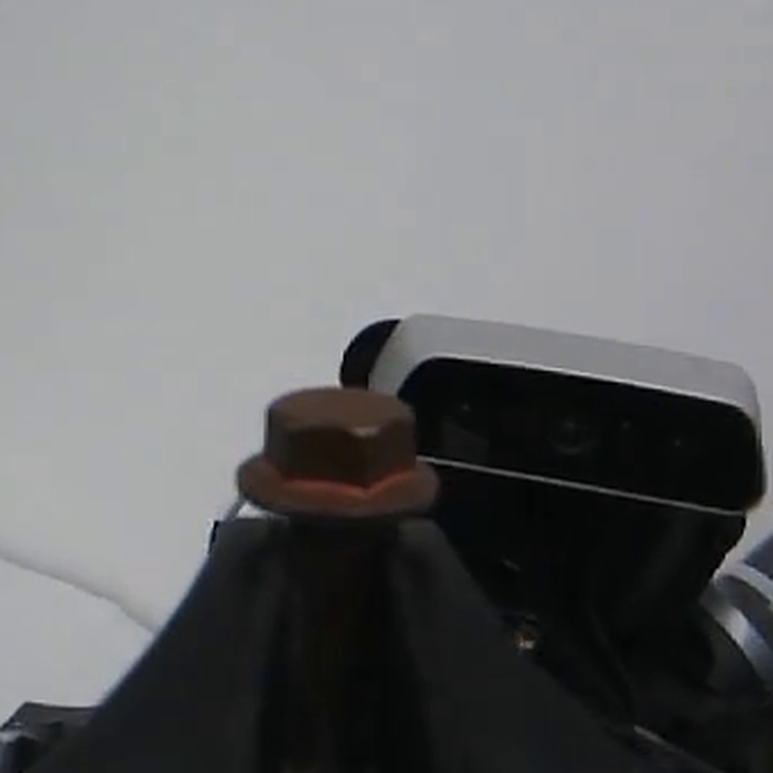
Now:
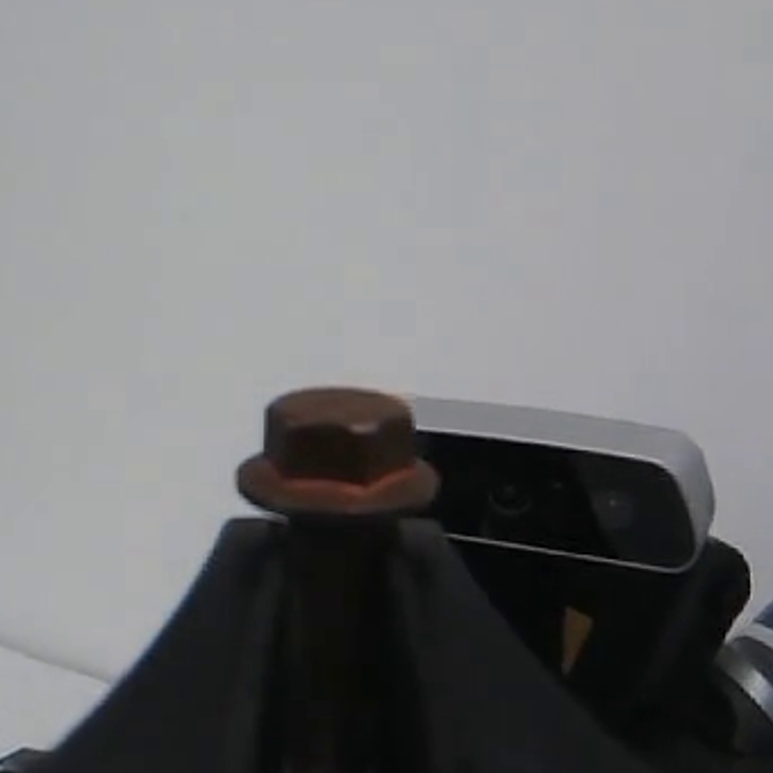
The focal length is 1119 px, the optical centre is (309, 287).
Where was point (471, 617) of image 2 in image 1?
on the gripper
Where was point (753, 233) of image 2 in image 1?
[770, 168]
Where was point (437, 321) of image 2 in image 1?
[435, 244]
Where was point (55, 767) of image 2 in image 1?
on the gripper
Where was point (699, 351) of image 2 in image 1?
[703, 288]
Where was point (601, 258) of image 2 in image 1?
[610, 186]
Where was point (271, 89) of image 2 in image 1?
out of view
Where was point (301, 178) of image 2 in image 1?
[302, 87]
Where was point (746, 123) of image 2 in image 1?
out of view
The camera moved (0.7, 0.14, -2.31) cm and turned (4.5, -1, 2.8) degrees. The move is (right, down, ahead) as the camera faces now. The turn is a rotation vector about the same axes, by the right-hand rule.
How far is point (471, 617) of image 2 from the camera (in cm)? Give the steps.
In image 1: it moves with the camera, so can't triangulate
Depth by eye: about 9.3 cm
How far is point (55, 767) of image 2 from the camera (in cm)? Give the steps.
In image 1: it moves with the camera, so can't triangulate
Depth by eye: about 7.2 cm
